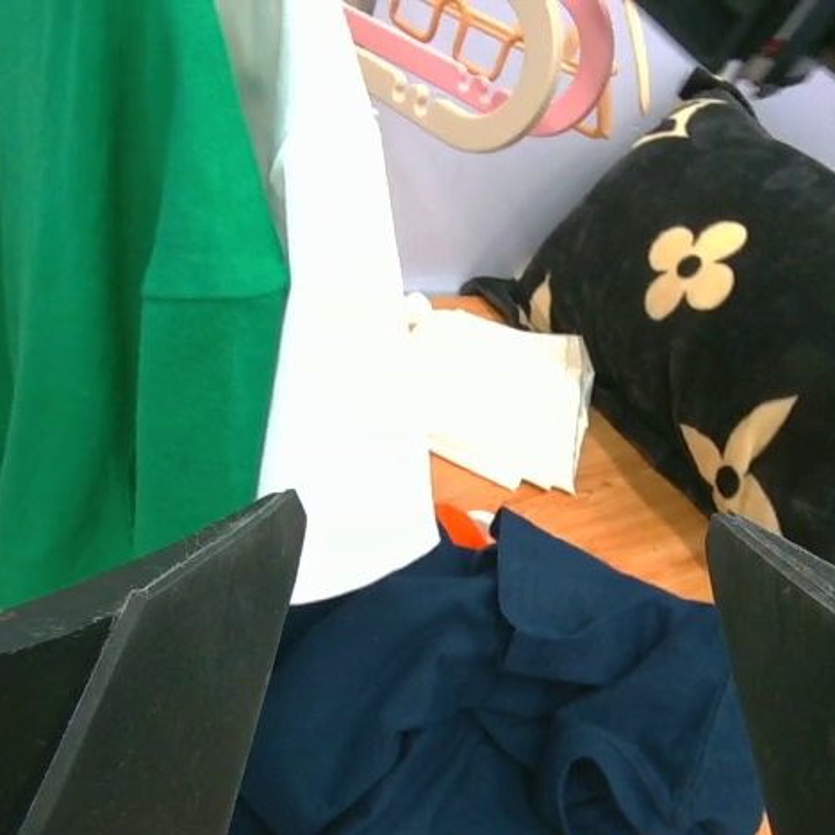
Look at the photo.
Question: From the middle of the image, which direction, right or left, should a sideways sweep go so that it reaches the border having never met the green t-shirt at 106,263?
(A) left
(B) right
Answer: B

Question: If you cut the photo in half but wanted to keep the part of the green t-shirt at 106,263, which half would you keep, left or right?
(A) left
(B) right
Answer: A

